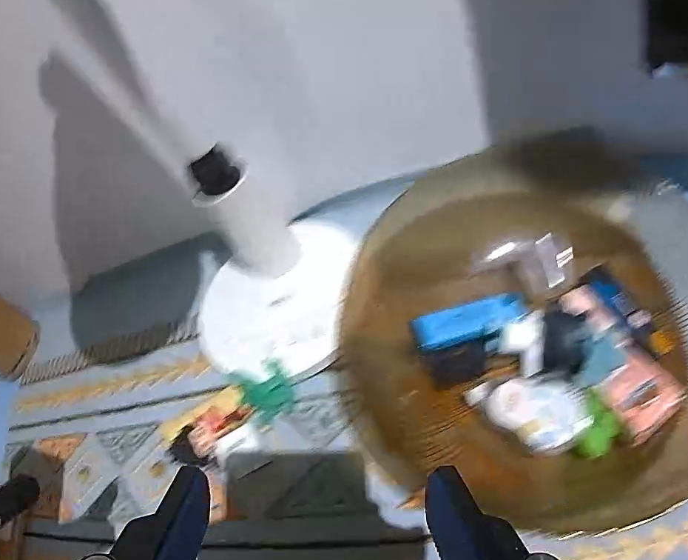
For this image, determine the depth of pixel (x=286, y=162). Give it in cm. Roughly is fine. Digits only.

39

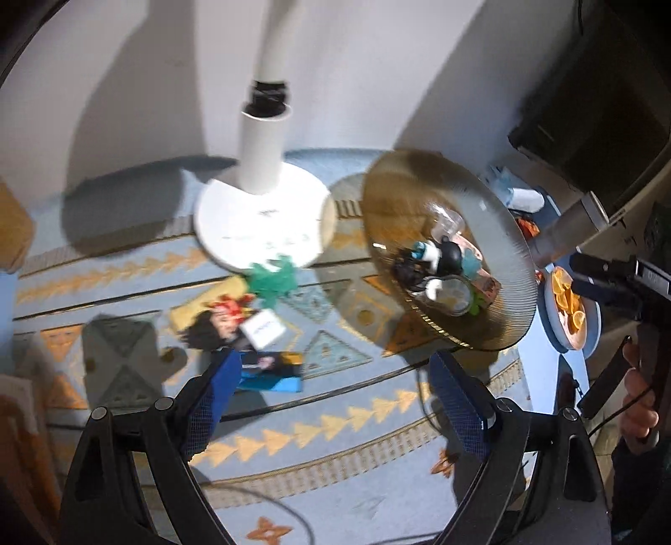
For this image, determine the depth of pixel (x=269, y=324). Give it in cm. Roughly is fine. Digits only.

21

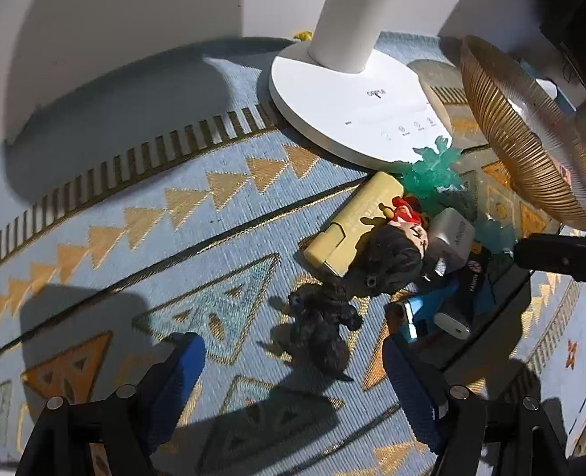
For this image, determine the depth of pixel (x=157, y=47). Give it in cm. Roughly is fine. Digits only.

17

